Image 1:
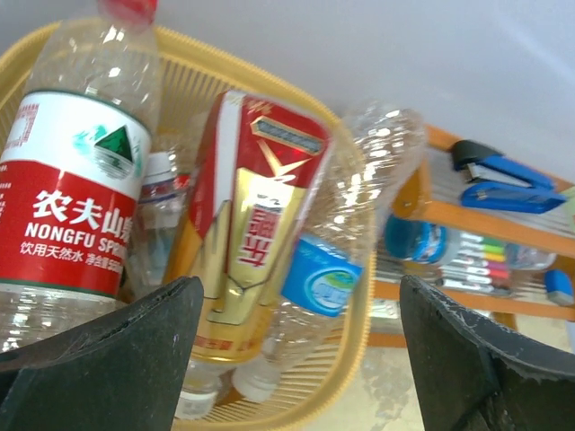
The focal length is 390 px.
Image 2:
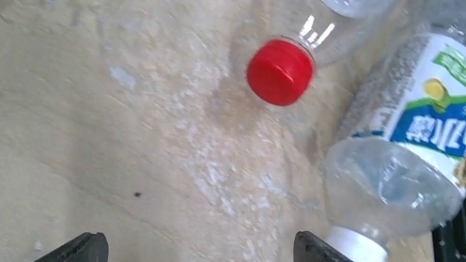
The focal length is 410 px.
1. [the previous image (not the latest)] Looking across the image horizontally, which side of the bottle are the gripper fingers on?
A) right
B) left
A
